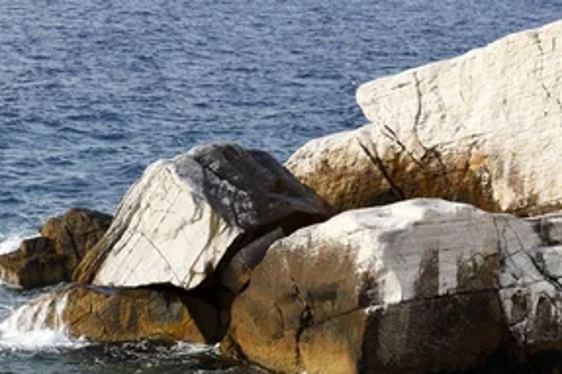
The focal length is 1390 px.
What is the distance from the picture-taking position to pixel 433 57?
212 feet

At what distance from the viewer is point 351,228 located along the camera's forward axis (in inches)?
976

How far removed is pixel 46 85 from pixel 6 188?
58.2 ft

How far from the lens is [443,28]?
76.3m

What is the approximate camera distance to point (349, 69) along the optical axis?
6080 centimetres

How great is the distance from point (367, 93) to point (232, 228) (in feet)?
16.4

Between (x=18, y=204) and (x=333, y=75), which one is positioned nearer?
(x=18, y=204)

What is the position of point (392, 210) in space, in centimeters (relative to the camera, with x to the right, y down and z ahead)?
(200, 42, 2522)

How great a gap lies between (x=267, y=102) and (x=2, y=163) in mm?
12771

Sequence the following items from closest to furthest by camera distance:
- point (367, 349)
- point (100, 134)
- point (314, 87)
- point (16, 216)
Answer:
1. point (367, 349)
2. point (16, 216)
3. point (100, 134)
4. point (314, 87)

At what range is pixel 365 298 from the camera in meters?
24.3

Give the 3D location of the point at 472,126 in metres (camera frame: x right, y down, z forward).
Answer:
(3.90, -1.23, 28.87)

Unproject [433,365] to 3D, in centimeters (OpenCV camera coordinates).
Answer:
(266, 311, 2449)

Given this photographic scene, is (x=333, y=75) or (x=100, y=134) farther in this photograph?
(x=333, y=75)

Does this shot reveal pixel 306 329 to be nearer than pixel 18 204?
Yes

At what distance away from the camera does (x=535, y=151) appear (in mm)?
28211

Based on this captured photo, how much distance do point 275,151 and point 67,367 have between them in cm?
1839

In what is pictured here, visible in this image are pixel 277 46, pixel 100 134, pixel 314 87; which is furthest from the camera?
pixel 277 46

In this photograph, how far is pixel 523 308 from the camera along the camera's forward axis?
82.2 ft

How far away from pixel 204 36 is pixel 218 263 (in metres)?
47.9

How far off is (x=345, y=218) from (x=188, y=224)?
3.59 metres

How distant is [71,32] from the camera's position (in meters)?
76.8

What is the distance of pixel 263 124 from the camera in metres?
48.4
